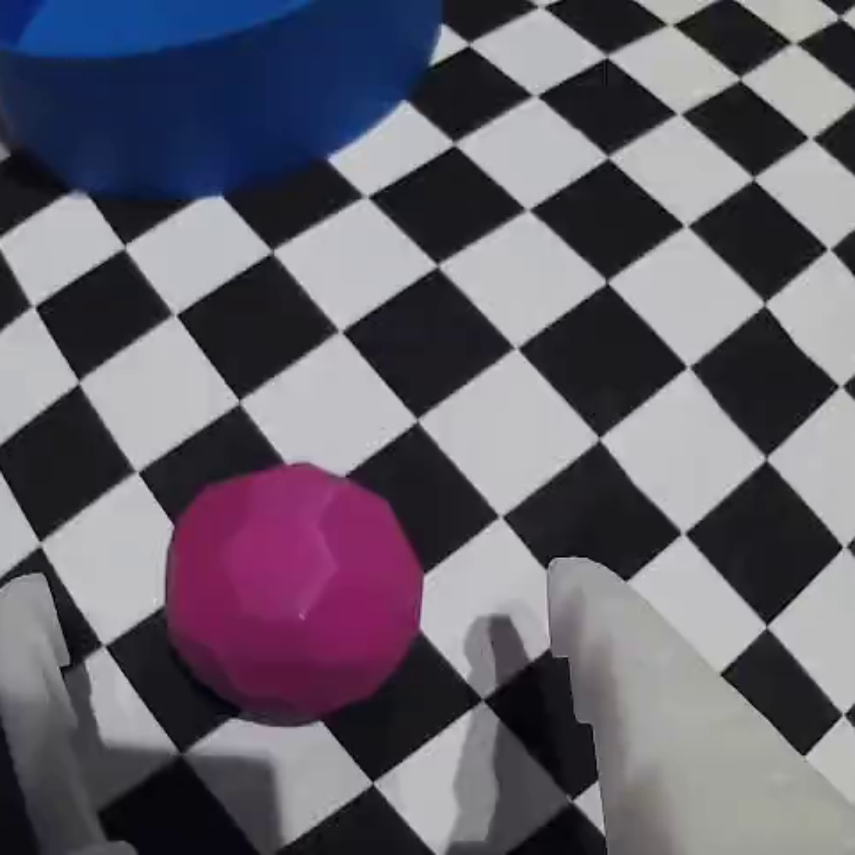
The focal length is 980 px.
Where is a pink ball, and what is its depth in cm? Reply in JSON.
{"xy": [293, 594], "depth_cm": 10.8}
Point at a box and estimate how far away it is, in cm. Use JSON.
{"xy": [202, 81], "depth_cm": 14.1}
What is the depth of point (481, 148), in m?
0.175
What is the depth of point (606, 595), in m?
0.104
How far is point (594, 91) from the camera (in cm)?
18.2
